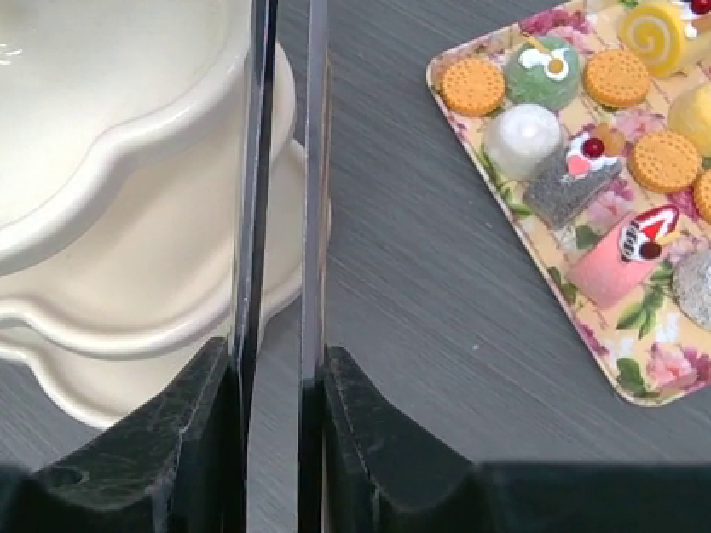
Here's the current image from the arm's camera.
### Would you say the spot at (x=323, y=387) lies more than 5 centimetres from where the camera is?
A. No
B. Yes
B. Yes

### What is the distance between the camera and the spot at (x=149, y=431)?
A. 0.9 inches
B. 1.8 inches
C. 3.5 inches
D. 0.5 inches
C. 3.5 inches

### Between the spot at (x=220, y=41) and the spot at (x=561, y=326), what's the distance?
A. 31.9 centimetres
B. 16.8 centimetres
A. 31.9 centimetres

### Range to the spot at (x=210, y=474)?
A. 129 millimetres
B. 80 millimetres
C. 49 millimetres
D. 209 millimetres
B. 80 millimetres

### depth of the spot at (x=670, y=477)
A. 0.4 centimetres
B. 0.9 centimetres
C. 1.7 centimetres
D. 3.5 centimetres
D. 3.5 centimetres

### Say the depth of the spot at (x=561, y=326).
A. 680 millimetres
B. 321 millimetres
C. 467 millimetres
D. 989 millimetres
C. 467 millimetres

